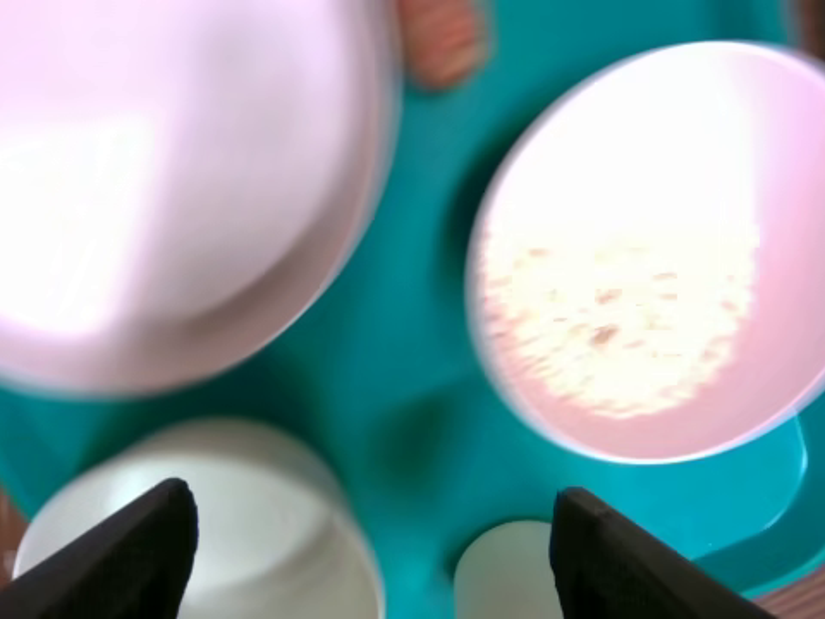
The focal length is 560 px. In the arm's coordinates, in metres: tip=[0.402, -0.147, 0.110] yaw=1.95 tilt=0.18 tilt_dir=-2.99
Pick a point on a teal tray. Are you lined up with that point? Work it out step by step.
Teal tray: at (365, 380)
Going straight down, the gripper lands at: (361, 317)
Error right in the picture ≈ 0.002 m
Error up in the picture ≈ -0.025 m
Picture right, in the arm's axes = (cos(yaw), sin(yaw)) = (cos(1.95), sin(1.95)) = (-0.370, 0.929)
Picture up, in the arm's axes = (-sin(yaw), cos(yaw)) = (-0.929, -0.370)
Move = error right · picture right + error up · picture up = 0.002 · (-0.370, 0.929) + (-0.025) · (-0.929, -0.370) = (0.022, 0.011) m
Target = tip + move = (0.402, -0.147) + (0.022, 0.011) = (0.424, -0.136) m
Distance to move = √(0.022² + 0.011²) = 0.025 m
Lined up (within 0.02 m)? 0.025 ≥ 0.02, so no
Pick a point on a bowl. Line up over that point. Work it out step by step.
Bowl: at (715, 136)
Going straight down, the gripper lands at: (361, 317)
Error right in the picture ≈ 0.101 m
Error up in the picture ≈ 0.063 m
Picture right, in the arm's axes = (cos(yaw), sin(yaw)) = (cos(1.95), sin(1.95)) = (-0.370, 0.929)
Picture up, in the arm's axes = (-sin(yaw), cos(yaw)) = (-0.929, -0.370)
Move = error right · picture right + error up · picture up = 0.101 · (-0.370, 0.929) + 0.063 · (-0.929, -0.370) = (-0.096, 0.071) m
Target = tip + move = (0.402, -0.147) + (-0.096, 0.071) = (0.306, -0.076) m
Distance to move = √((-0.096)² + 0.071²) = 0.119 m
Lined up to begin with (within 0.02 m)? 0.119 ≥ 0.02, so no
